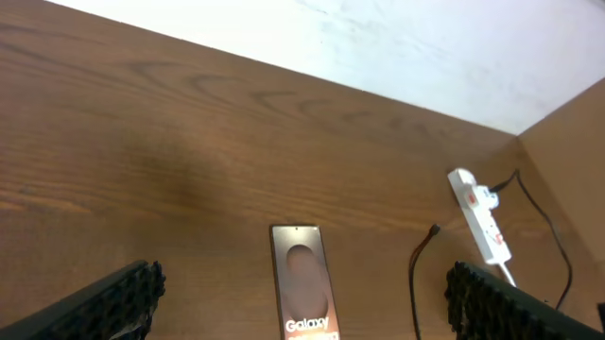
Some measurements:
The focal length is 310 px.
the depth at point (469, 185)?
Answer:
64.2 cm.
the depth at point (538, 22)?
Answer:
62.1 cm.
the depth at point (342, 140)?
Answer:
59.7 cm.
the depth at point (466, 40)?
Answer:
63.5 cm.
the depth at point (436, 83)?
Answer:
73.2 cm.
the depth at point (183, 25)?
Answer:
53.0 cm.
